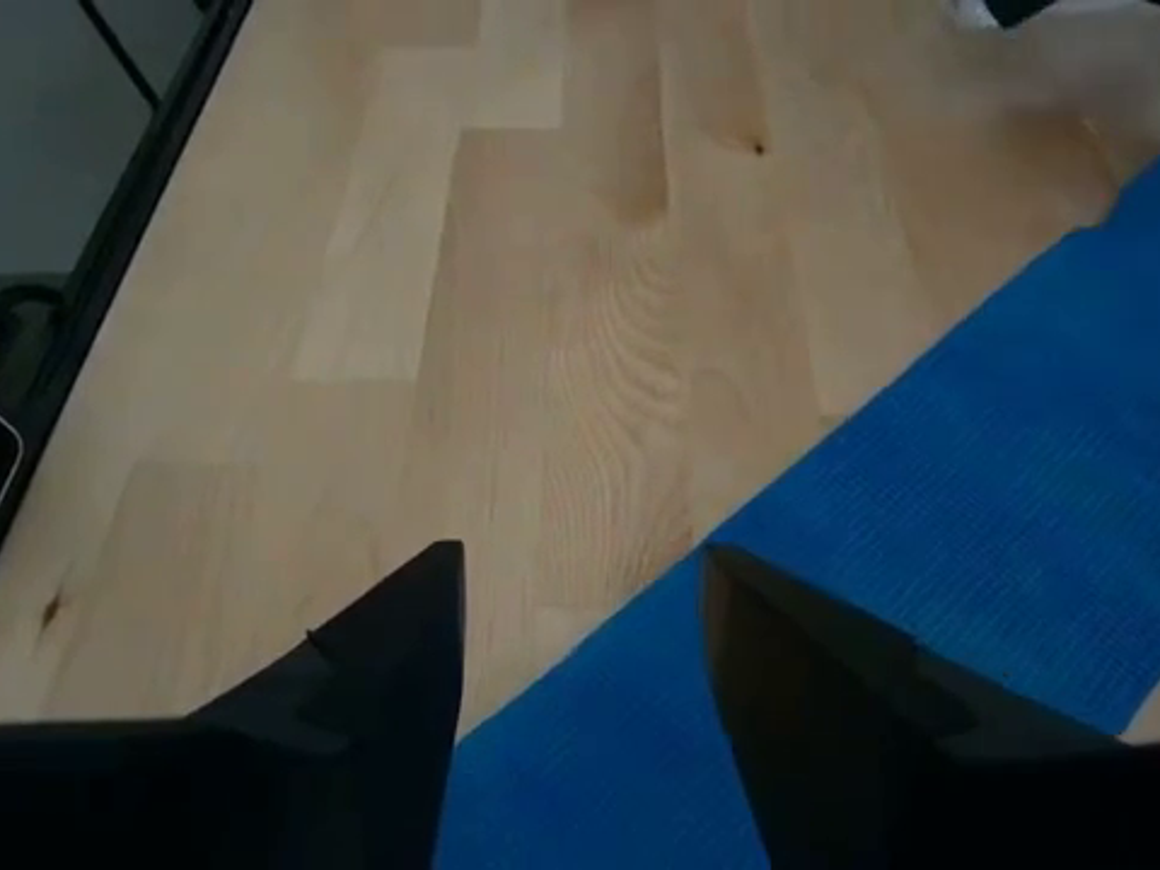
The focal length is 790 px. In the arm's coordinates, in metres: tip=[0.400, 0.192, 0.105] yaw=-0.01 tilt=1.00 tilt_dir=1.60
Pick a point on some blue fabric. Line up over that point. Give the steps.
Blue fabric: pixel (1028, 508)
Where the gripper would land: (574, 764)
Error right in the image ≈ 0.132 m
Error up in the image ≈ 0.067 m
Image right, in the arm's axes = (cos(yaw), sin(yaw)) = (cos(-0.01), sin(-0.01)) = (1.000, -0.010)
Image up, in the arm's axes = (-sin(yaw), cos(yaw)) = (0.010, 1.000)
Move = error right · image right + error up · image up = 0.132 · (1.000, -0.010) + 0.067 · (0.010, 1.000) = (0.133, 0.066) m
Goal = tip + move = (0.400, 0.192) + (0.133, 0.066) = (0.533, 0.258) m
Distance to move = √(0.133² + 0.066²) = 0.148 m
Lined up already (within 0.02 m)? 0.148 ≥ 0.02, so no
